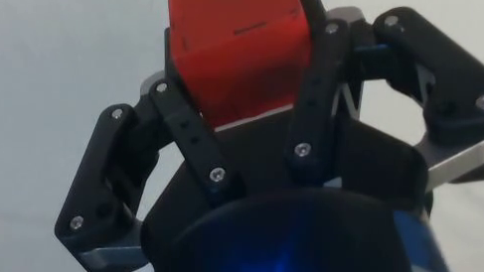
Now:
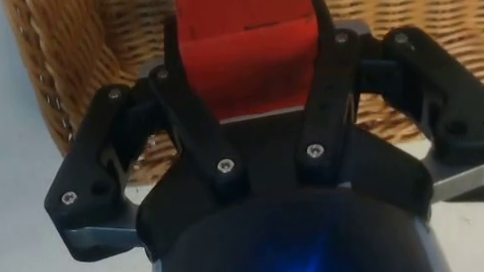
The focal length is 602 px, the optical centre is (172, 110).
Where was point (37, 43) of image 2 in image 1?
out of view
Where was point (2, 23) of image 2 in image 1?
out of view
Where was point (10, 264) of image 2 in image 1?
out of view
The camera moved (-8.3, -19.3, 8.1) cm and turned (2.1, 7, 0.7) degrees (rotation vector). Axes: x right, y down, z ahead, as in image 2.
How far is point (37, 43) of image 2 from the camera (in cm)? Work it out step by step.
In image 1: out of view, so can't triangulate
Estimated depth ≈ 25.1 cm
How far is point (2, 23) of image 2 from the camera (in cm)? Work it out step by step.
In image 1: out of view, so can't triangulate
Estimated depth ≈ 31.6 cm
